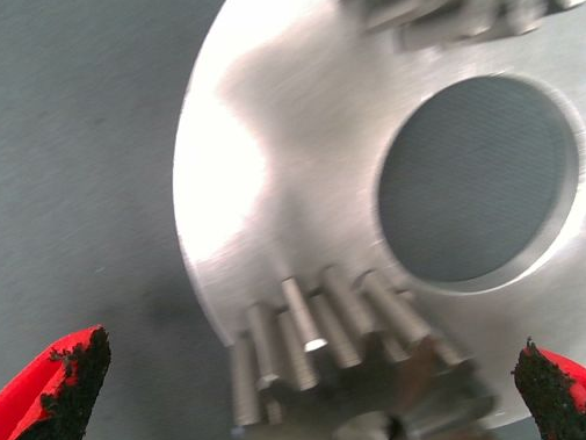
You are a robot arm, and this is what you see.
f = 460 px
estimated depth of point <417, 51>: 9.8 cm
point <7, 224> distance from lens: 9.9 cm
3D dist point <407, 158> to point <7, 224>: 9.4 cm
